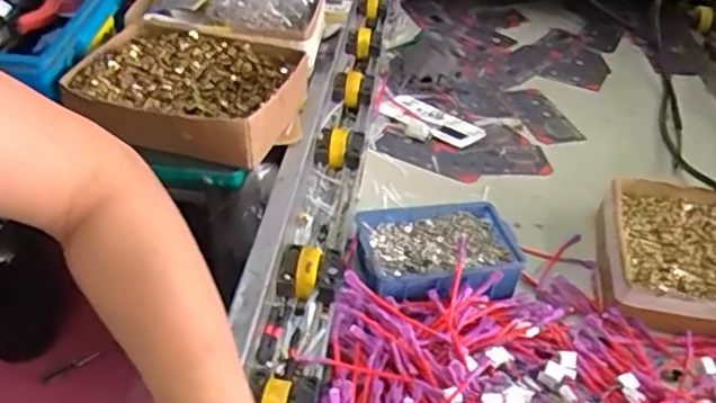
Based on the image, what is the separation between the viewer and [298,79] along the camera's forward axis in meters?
0.754

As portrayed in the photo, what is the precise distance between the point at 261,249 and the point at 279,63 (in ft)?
0.856

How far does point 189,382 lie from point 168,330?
31 millimetres

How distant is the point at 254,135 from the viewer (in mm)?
661

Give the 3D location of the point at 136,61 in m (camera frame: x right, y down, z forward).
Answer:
(-0.239, -0.151, 0.739)

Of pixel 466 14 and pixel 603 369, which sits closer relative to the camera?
pixel 603 369

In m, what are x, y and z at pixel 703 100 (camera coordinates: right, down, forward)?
(0.510, -0.149, 1.012)

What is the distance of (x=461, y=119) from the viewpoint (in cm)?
94.3

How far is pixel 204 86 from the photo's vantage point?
2.379 ft

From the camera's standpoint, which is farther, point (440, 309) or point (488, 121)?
point (488, 121)

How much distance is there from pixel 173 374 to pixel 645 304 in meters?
0.445

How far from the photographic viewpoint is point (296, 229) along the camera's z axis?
0.674 meters

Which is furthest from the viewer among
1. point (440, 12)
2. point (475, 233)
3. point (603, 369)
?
point (440, 12)

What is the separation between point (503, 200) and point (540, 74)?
36.8cm

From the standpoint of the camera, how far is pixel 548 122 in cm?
95.7

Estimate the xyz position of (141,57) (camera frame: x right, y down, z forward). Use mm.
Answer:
(-235, -156, 743)

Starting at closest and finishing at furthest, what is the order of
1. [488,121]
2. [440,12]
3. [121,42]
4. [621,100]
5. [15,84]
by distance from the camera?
[15,84]
[121,42]
[488,121]
[621,100]
[440,12]

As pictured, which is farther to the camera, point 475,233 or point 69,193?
point 475,233

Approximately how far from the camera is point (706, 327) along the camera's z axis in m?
0.615

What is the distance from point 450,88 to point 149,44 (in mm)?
435

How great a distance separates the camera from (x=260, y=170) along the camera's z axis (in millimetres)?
674

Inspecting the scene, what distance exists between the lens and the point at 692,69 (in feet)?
3.596
